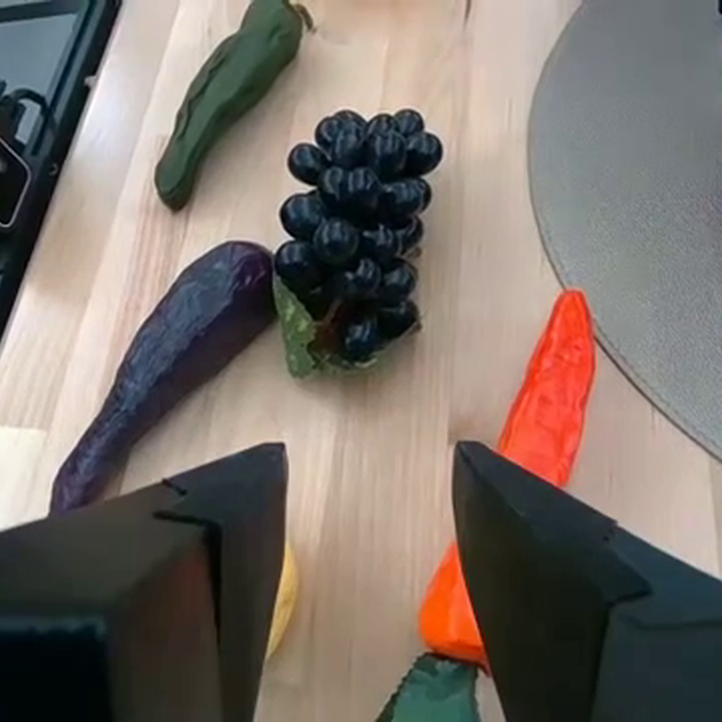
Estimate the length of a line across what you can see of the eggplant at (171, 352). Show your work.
Actual size ≈ 12.8 cm
Opposite edges: (64, 461), (270, 253)
Size in the image = √((270 − 64)² + (461 − 253)²) = 293 px
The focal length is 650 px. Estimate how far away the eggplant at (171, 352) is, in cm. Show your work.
Depth = focal length × actual size / size in the image = 650 × 12.8 / 293 = 28.4 cm
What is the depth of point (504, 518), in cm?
8.2
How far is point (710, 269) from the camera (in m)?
0.27
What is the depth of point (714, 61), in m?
0.31
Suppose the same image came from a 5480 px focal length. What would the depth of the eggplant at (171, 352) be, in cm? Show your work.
Depth = focal length × actual size / size in the image = 5480 × 12.8 / 293 = 239.4 cm
